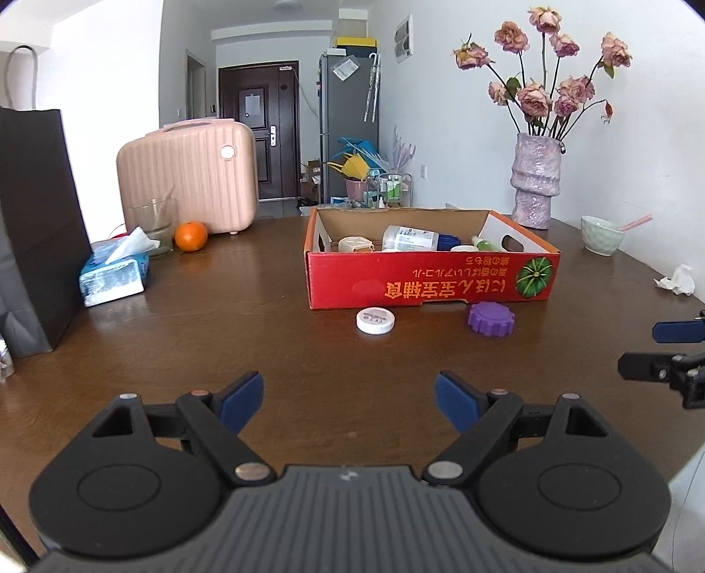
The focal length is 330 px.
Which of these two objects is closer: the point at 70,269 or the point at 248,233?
the point at 70,269

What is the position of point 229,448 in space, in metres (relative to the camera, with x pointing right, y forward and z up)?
(-0.028, 0.066, -0.035)

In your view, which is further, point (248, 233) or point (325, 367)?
point (248, 233)

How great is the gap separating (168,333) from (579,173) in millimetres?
1049

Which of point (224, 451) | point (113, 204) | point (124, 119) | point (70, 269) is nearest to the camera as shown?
point (224, 451)

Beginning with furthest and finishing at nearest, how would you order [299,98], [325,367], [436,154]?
[299,98]
[436,154]
[325,367]

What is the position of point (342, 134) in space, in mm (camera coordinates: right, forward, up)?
(-84, 2951, 1563)

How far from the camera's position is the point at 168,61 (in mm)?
2100

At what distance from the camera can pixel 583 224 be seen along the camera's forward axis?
605mm

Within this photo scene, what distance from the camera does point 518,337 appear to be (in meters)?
0.327

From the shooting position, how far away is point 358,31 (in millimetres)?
2891

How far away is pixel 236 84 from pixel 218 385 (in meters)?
5.039

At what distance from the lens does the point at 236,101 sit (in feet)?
13.161

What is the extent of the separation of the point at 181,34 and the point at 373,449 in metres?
3.795

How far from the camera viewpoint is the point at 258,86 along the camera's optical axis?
3976 millimetres

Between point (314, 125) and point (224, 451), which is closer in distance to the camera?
point (224, 451)

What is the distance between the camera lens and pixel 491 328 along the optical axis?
0.327 meters

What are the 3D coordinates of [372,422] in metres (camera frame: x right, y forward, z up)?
(0.016, 0.233, -0.096)

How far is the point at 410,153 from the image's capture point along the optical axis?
219.0 cm

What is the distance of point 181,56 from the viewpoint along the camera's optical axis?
235.8 centimetres

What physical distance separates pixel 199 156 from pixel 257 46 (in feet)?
15.272

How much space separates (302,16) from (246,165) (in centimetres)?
425.5

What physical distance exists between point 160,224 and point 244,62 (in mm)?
4681
